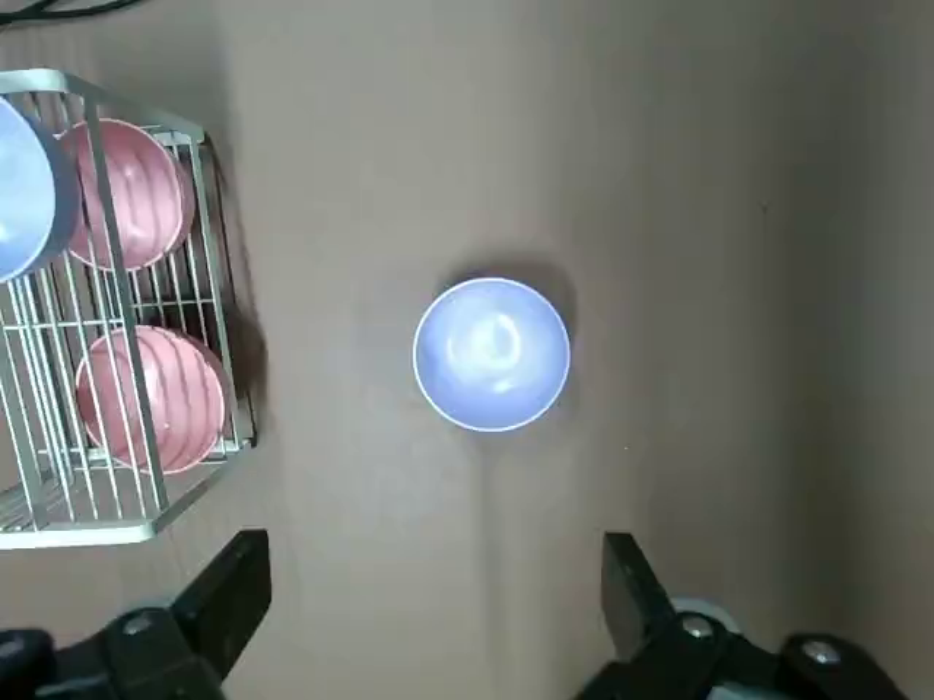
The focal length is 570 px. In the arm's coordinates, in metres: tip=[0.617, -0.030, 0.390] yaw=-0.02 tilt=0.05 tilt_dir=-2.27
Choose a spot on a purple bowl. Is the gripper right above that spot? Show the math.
Purple bowl: at (492, 355)
Spot straight below the gripper: (480, 345)
Offset right in the picture ≈ 0.011 m
Offset up in the picture ≈ -0.009 m
Picture right, in the arm's axes = (cos(yaw), sin(yaw)) = (cos(-0.02), sin(-0.02)) = (1.000, -0.020)
Picture up, in the arm's axes = (-sin(yaw), cos(yaw)) = (0.020, 1.000)
Move = offset right × picture right + offset up × picture up = 0.011 × (1.000, -0.020) + (-0.009) × (0.020, 1.000) = (0.011, -0.009) m
Target = tip + move = (0.617, -0.030) + (0.011, -0.009) = (0.628, -0.039) m
Length of the move = √(0.011² + (-0.009)²) = 0.014 m
Lined up (within 0.02 m)? 0.014 < 0.02, so yes
